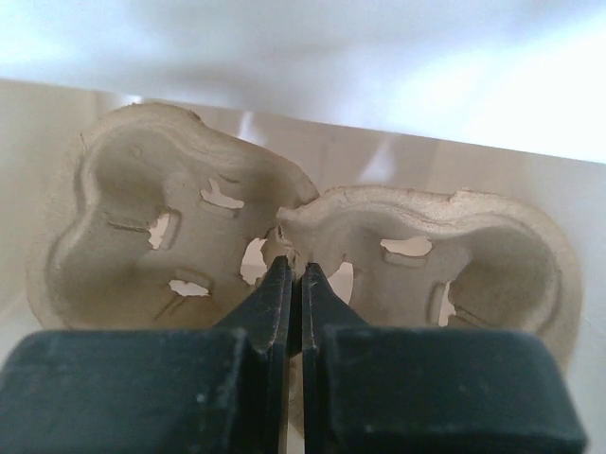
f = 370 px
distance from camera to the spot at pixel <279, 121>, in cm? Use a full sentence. The scene depth at the spot at pixel <279, 121> is 22.8 centimetres.
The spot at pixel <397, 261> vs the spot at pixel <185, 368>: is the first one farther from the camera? yep
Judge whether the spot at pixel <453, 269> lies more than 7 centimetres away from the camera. yep
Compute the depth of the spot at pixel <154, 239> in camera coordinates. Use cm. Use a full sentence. By my estimate, the spot at pixel <154, 239> is 17.6 centimetres from the camera.
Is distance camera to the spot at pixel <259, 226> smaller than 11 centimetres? nope
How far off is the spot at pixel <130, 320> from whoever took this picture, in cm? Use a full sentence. Relative to the camera, the spot at pixel <130, 320> sits at a depth of 16.2 centimetres.
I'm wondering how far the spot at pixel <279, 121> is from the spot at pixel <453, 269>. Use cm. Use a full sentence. Measured point to point, the spot at pixel <453, 269> and the spot at pixel <279, 121> are 13.5 centimetres apart.
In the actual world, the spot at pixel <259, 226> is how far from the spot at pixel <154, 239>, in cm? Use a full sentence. The distance separating the spot at pixel <259, 226> and the spot at pixel <154, 239> is roughly 5.0 centimetres.
